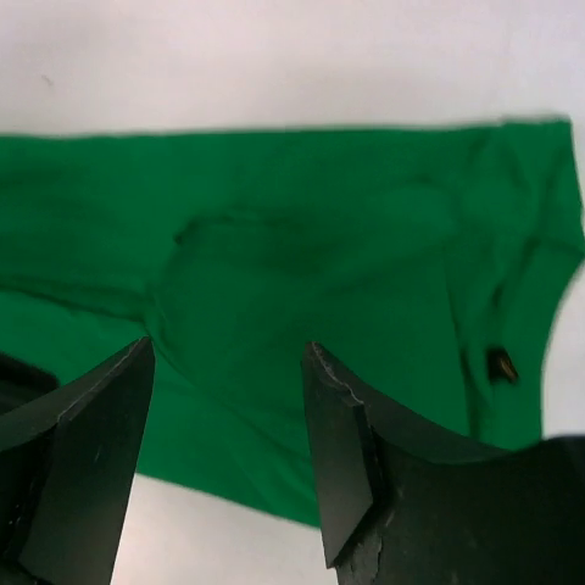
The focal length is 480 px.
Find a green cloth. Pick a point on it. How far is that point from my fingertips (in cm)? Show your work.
Where the fingertips would meet: at (226, 353), depth ~ 14.9 cm
Green cloth: at (414, 250), depth ~ 25.3 cm
Ahead = object depth - fingertip depth = 25.3 - 14.9 = 10.4 cm
Right of the fingertips ~ 9.6 cm
Down from the fingertips ~ -4.3 cm
Total distance = sqrt(ahead**2 + right**2 + down**2) = sqrt(10.4**2 + 9.6**2 + (-4.3)**2) = 14.8 cm
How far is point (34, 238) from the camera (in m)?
0.329
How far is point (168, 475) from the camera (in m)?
0.311
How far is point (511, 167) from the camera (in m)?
0.238
